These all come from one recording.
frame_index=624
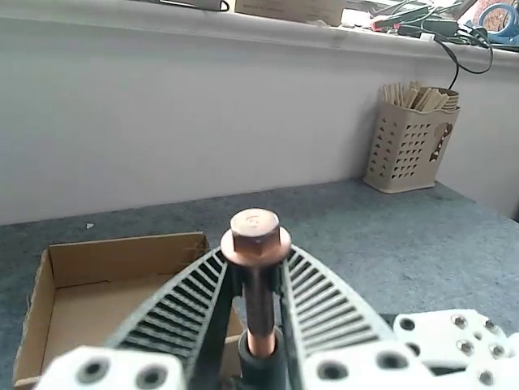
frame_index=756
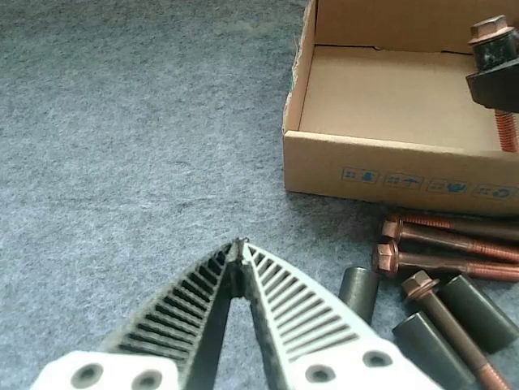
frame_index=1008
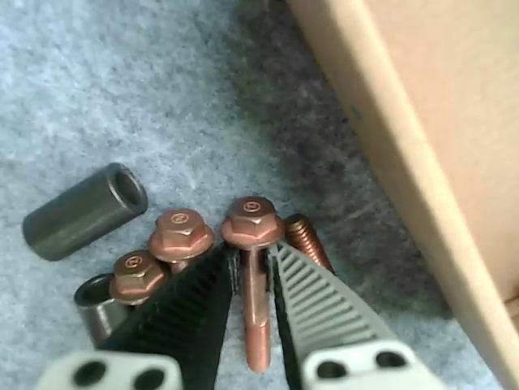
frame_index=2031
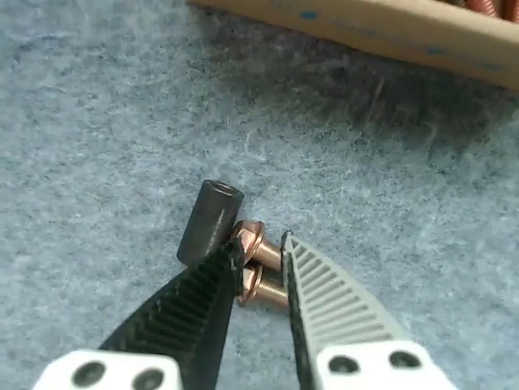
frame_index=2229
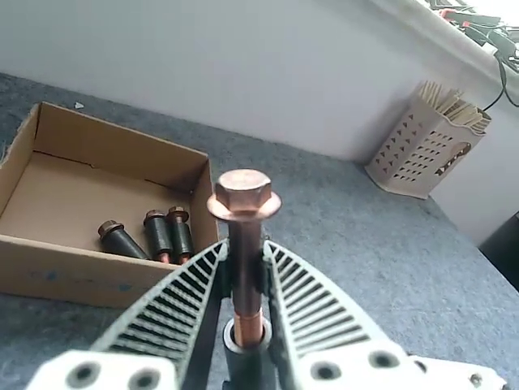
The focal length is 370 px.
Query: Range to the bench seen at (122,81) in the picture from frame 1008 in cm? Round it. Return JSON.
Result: {"result_cm": 10}
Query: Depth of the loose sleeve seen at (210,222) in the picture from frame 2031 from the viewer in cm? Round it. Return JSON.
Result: {"result_cm": 15}
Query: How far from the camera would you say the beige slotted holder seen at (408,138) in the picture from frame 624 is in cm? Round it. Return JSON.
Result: {"result_cm": 68}
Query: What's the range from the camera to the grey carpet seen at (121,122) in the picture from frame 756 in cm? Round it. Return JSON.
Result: {"result_cm": 27}
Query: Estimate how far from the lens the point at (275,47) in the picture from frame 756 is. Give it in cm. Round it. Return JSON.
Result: {"result_cm": 31}
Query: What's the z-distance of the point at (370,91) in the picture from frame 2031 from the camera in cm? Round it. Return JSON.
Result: {"result_cm": 15}
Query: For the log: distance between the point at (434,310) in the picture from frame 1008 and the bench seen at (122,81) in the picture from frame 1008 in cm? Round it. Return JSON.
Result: {"result_cm": 13}
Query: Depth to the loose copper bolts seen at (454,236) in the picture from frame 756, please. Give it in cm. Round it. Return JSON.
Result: {"result_cm": 20}
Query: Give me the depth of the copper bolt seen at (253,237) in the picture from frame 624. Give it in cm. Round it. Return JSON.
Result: {"result_cm": 11}
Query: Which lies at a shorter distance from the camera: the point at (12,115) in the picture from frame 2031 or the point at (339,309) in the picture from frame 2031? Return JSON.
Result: {"result": "point at (339,309) in the picture from frame 2031"}
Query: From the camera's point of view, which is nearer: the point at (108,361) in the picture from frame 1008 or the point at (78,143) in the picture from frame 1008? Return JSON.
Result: {"result": "point at (108,361) in the picture from frame 1008"}
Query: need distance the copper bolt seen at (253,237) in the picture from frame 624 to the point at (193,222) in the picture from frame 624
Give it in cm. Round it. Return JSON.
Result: {"result_cm": 41}
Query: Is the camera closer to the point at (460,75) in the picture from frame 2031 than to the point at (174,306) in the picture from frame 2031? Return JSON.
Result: {"result": false}
